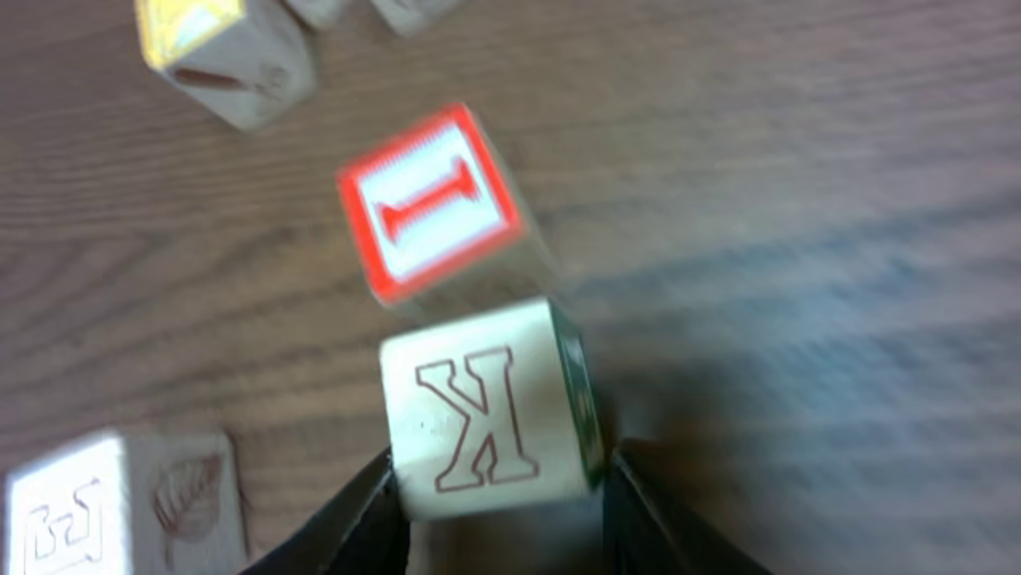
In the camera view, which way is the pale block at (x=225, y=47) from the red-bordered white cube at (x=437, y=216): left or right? Left.
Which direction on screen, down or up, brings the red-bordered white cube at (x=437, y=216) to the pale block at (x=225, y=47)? Up.
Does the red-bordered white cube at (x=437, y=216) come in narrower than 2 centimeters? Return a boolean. False
